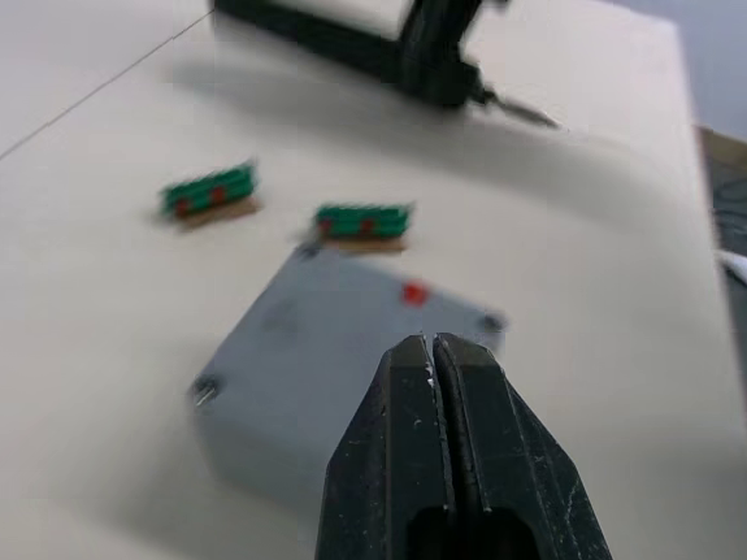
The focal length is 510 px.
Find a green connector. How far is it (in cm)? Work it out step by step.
Location: (338, 220)
Endpoints: (316, 220), (407, 220)
Span in the image = 407 - 316 = 91 px
Actual span: about 4.5 cm
Depth = focal length * actual span / span in the image = 510 * 4.5 / 91 = 25.2 cm
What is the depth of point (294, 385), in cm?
14.1
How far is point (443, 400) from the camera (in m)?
0.073
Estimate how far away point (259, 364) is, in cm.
14.4
